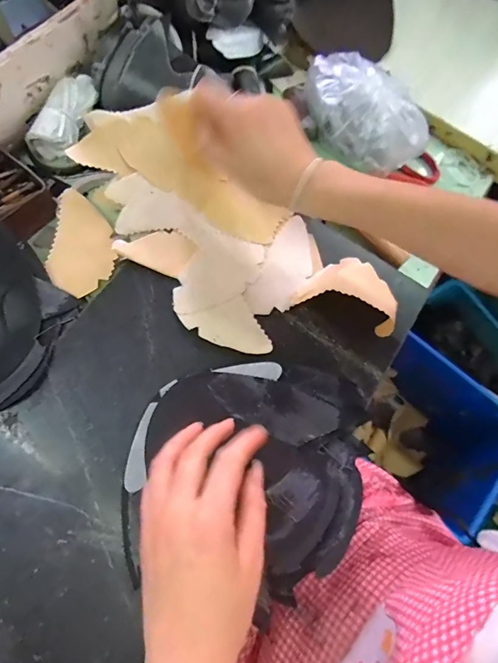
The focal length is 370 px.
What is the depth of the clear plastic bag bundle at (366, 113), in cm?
47.9
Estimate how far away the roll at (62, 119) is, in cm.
46.3
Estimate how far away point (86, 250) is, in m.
0.418
